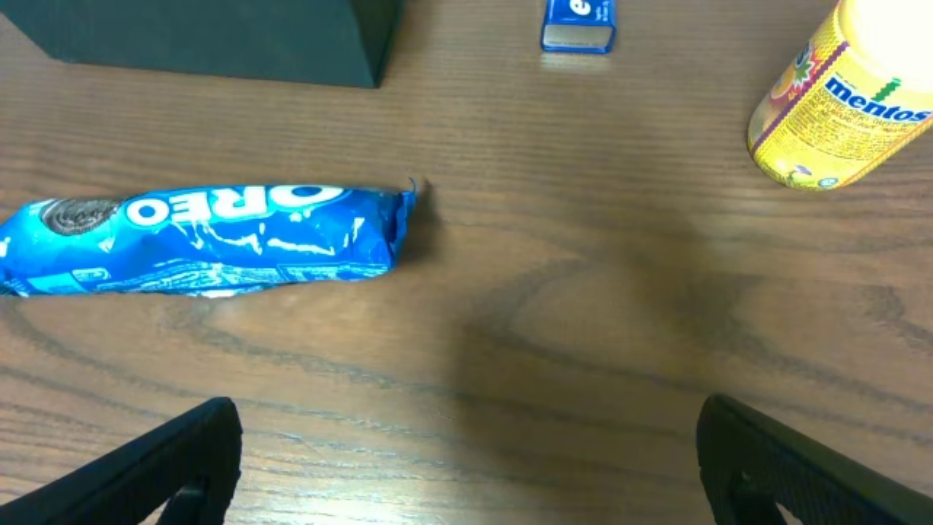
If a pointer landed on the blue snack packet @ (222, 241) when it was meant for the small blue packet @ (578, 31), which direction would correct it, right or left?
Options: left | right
right

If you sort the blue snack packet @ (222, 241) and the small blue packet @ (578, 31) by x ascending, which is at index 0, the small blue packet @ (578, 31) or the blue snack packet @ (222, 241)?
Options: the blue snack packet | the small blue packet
the blue snack packet

